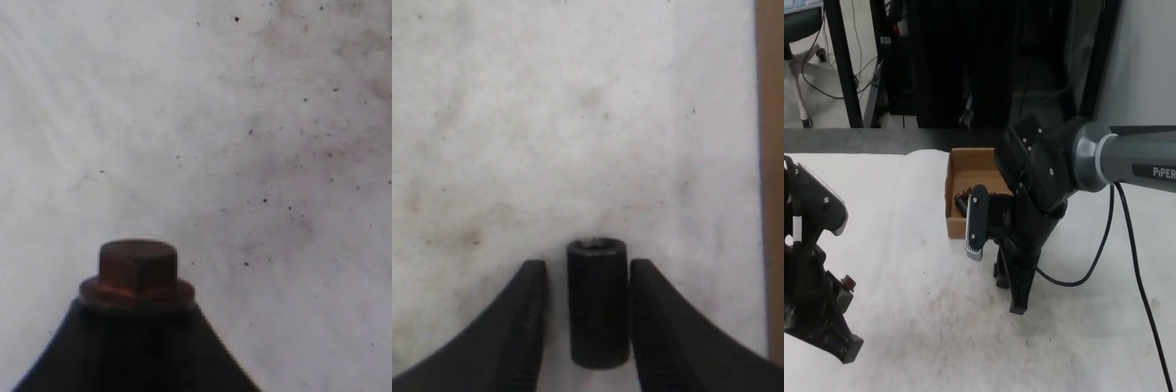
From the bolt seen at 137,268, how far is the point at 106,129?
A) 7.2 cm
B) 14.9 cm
B
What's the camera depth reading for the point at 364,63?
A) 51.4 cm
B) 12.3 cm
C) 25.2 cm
C
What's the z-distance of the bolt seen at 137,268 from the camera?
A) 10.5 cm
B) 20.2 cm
A
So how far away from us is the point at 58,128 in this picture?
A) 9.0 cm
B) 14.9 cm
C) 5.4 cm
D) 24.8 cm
D
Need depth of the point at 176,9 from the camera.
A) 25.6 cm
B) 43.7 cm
A
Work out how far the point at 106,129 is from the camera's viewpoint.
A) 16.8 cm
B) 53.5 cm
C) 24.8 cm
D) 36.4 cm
C
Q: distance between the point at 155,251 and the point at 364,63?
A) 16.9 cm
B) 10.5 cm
A
